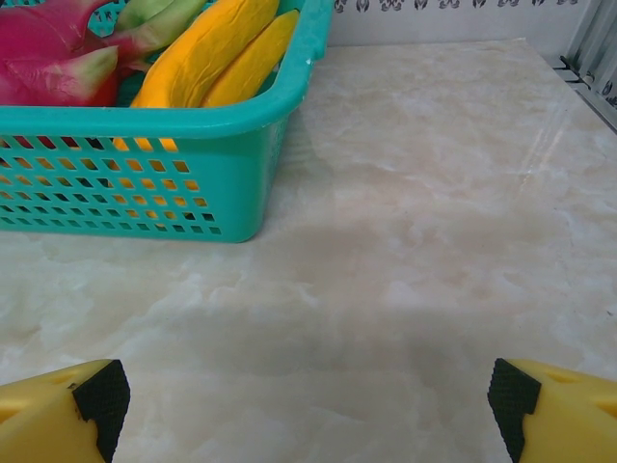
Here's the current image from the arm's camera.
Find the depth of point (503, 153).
11.0in
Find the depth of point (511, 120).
12.1in
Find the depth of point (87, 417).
3.1in
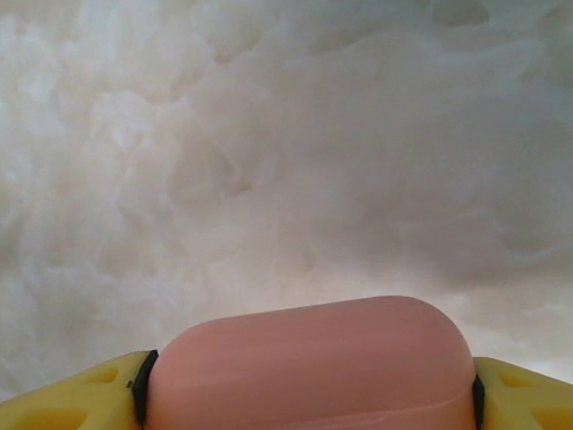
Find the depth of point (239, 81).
6.0in
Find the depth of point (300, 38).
5.5in
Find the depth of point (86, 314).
8.1in
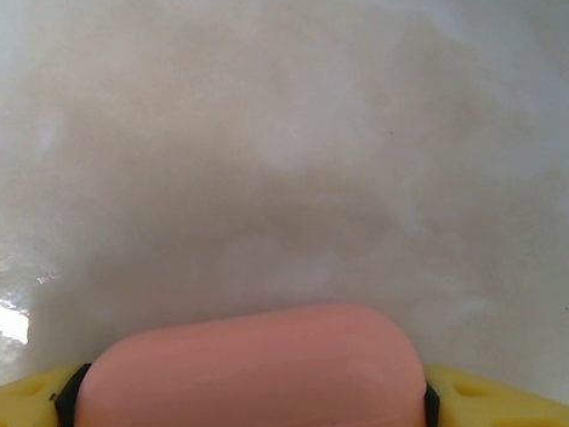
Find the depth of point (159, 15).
3.3in
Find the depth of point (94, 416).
2.8in
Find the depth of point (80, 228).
3.4in
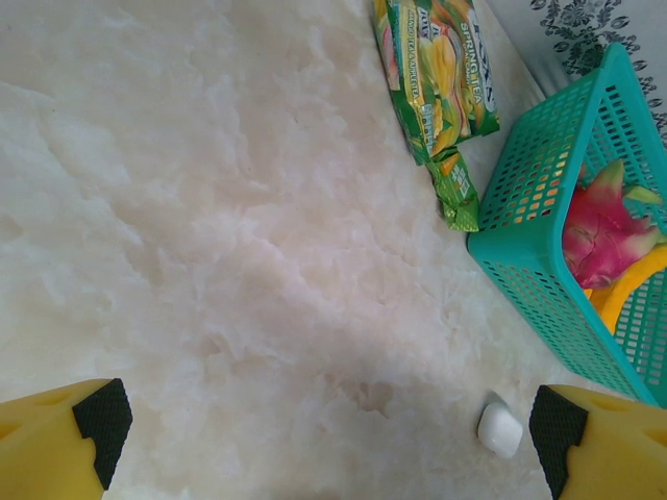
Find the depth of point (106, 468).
3.5in
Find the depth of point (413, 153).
13.7in
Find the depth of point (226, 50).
10.3in
